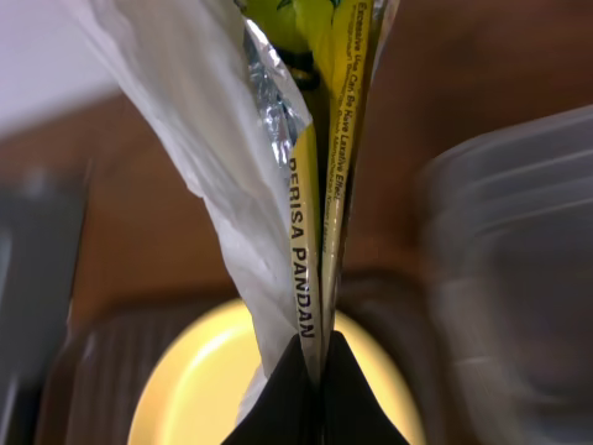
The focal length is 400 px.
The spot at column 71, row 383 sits 32 cm from the camera.
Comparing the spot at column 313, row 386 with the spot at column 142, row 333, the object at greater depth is the spot at column 142, row 333.
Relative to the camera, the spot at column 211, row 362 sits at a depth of 28 cm.
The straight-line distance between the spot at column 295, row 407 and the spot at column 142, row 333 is 29 cm.
